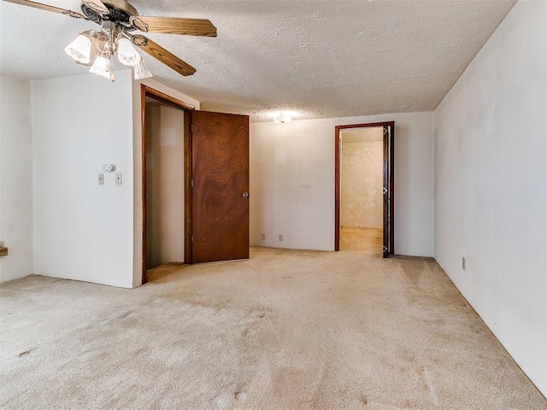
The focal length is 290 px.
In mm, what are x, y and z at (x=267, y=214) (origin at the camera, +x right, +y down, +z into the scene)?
(-113, 174, 5133)

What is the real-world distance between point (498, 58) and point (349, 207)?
568 cm

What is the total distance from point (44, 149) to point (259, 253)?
3.04 m

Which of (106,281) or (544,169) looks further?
(106,281)

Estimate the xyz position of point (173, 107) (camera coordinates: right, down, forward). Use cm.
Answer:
(-129, -126, 374)

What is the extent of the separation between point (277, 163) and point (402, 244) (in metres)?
2.39

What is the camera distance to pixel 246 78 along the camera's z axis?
297cm

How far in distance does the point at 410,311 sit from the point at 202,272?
88.9 inches

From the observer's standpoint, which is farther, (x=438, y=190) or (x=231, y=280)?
(x=438, y=190)

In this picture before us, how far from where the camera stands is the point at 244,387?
1465mm

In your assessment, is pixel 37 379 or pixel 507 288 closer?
pixel 37 379

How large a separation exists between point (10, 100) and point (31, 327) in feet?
8.22

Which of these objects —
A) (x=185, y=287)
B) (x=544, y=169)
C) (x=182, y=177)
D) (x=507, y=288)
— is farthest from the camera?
(x=182, y=177)

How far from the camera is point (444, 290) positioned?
111 inches

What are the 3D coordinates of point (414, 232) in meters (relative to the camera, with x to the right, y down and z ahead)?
(2.12, 0.42, 4.37)

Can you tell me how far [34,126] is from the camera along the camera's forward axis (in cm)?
332

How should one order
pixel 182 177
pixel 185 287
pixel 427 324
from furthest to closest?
pixel 182 177 > pixel 185 287 > pixel 427 324

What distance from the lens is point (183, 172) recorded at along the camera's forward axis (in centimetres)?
386

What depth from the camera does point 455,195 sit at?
2.98 metres

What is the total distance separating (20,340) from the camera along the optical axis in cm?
192

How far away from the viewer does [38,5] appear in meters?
1.40

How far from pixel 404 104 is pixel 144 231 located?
363 cm

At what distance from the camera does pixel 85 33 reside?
1647mm
